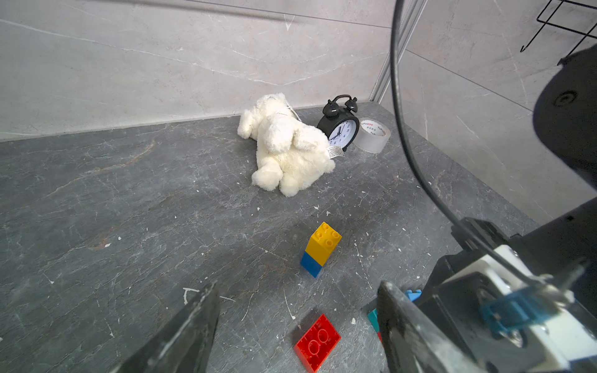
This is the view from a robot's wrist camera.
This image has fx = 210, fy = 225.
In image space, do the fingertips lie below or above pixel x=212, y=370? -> above
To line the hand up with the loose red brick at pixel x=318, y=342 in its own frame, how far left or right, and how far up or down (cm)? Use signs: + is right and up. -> 2.5, -19.0
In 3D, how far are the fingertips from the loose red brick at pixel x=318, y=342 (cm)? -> 20.7
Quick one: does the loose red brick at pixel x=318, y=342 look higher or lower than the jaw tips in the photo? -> lower
